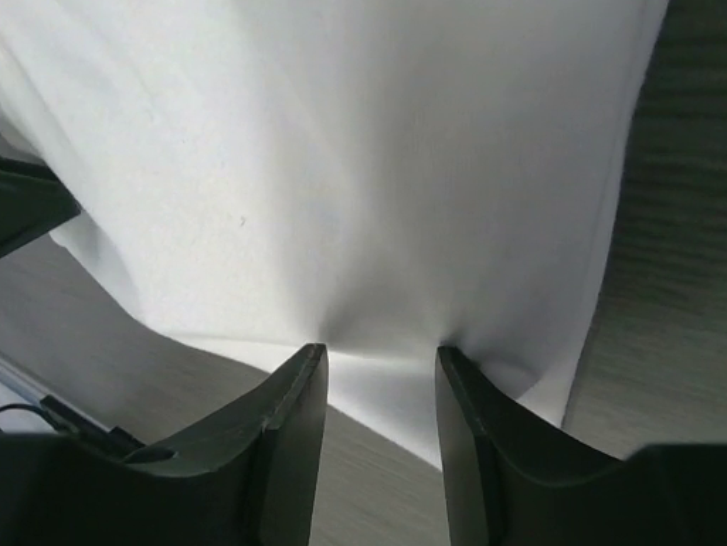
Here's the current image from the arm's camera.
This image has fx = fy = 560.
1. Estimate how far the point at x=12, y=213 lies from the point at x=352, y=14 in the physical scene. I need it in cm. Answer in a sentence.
A string stretched from the point at x=352, y=14 to the point at x=12, y=213 would measure 15.5 cm.
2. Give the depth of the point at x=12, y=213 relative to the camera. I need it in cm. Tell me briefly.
The point at x=12, y=213 is at a depth of 20.0 cm.
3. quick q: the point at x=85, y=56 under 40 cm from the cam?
yes
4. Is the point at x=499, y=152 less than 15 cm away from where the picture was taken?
yes
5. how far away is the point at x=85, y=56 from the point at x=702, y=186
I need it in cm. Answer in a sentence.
The point at x=85, y=56 lies at a distance from the point at x=702, y=186 of about 17.0 cm.
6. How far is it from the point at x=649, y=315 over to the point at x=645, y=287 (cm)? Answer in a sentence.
The Euclidean distance from the point at x=649, y=315 to the point at x=645, y=287 measures 0.7 cm.
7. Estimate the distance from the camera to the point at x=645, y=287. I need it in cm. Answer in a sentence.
The distance from the camera to the point at x=645, y=287 comes out to 10.9 cm.
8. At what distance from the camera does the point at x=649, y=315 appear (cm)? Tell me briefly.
The point at x=649, y=315 sits 11.2 cm from the camera.
